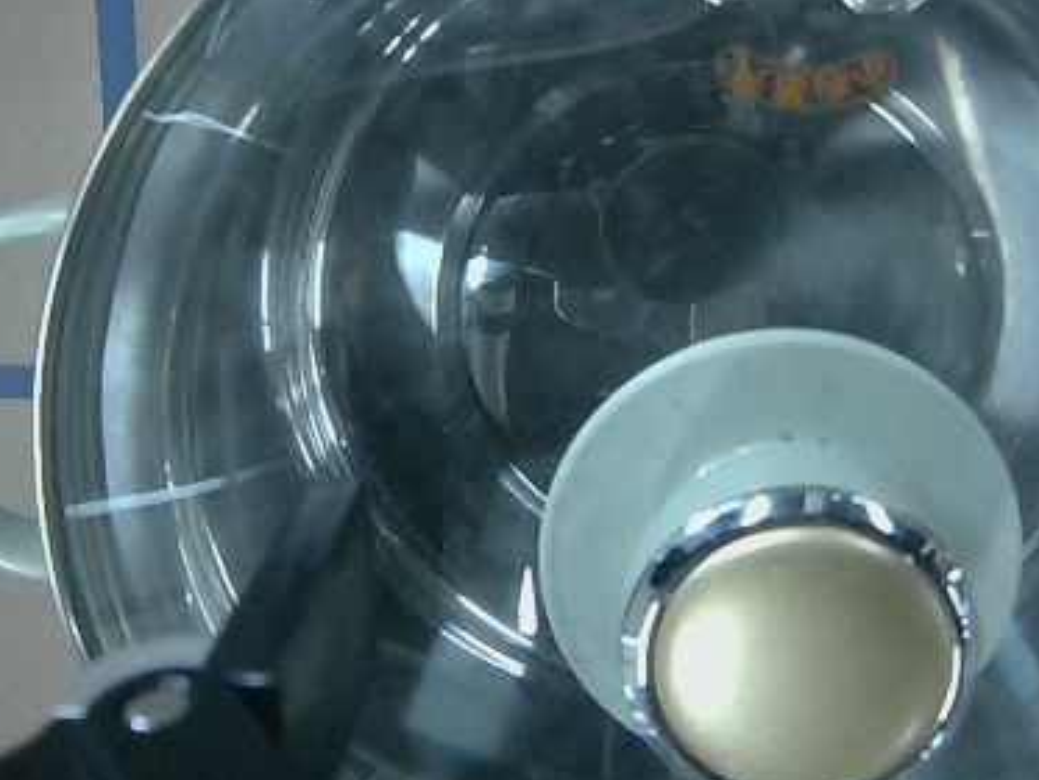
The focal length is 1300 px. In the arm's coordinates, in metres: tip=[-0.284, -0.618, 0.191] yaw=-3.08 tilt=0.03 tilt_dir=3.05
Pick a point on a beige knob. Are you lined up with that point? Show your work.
Beige knob: pixel (809, 658)
Spot straight below the gripper: (737, 526)
Gap right in the image ≈ 0.008 m
Gap up in the image ≈ -0.014 m
Image right, in the arm's axes = (cos(yaw), sin(yaw)) = (cos(-3.08), sin(-3.08)) = (-0.998, -0.062)
Image up, in the arm's axes = (-sin(yaw), cos(yaw)) = (0.062, -0.998)
Move = gap right × image right + gap up × image up = 0.008 × (-0.998, -0.062) + (-0.014) × (0.062, -0.998) = (-0.009, 0.013) m
Target = tip + move = (-0.284, -0.618) + (-0.009, 0.013) = (-0.293, -0.605) m
Distance to move = √((-0.009)² + 0.013²) = 0.016 m
Lined up (within 0.02 m)? 0.016 < 0.02, so yes
